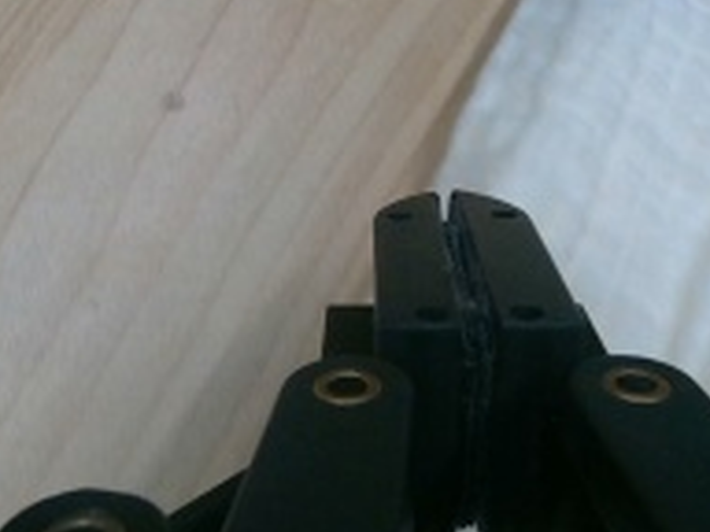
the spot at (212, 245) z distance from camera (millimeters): 140
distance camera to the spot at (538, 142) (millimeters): 151
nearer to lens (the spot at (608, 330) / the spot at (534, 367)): spot at (534, 367)
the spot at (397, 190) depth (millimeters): 146
